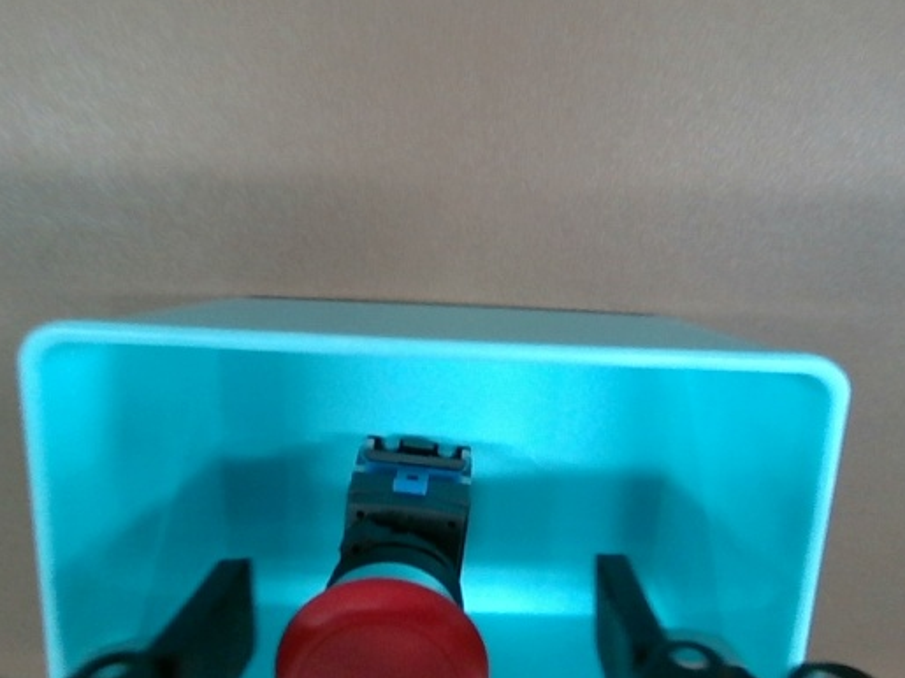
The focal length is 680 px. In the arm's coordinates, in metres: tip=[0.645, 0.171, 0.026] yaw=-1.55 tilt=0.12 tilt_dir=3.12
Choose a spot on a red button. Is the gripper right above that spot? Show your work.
Red button: at (382, 677)
Where the gripper would land: (426, 581)
Offset right in the picture ≈ -0.005 m
Offset up in the picture ≈ 0.011 m, after correcting for the viewing angle (in raw pixels, the point is below the landing spot)
Picture right, in the arm's axes = (cos(yaw), sin(yaw)) = (cos(-1.55), sin(-1.55)) = (0.021, -1.000)
Picture up, in the arm's axes = (-sin(yaw), cos(yaw)) = (1.000, 0.021)
Move = offset right * picture right + offset up * picture up = -0.005 * (0.021, -1.000) + 0.011 * (1.000, 0.021) = (0.011, 0.005) m
Target = tip + move = (0.645, 0.171) + (0.011, 0.005) = (0.656, 0.176) m
Length of the move = sqrt(0.011^2 + 0.005^2) = 0.012 m
Lined up (within 0.02 m)? 0.012 < 0.02, so yes
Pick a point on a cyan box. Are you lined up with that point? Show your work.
Cyan box: at (95, 475)
Where the gripper would land: (426, 581)
Offset right in the picture ≈ -0.062 m
Offset up in the picture ≈ 0.040 m
Picture right, in the arm's axes = (cos(yaw), sin(yaw)) = (cos(-1.55), sin(-1.55)) = (0.021, -1.000)
Picture up, in the arm's axes = (-sin(yaw), cos(yaw)) = (1.000, 0.021)
Move = offset right * picture right + offset up * picture up = -0.062 * (0.021, -1.000) + 0.040 * (1.000, 0.021) = (0.039, 0.063) m
Target = tip + move = (0.645, 0.171) + (0.039, 0.063) = (0.684, 0.234) m
Length of the move = sqrt(0.039^2 + 0.063^2) = 0.074 m
Lined up (within 0.02 m)? 0.074 >= 0.02, so no
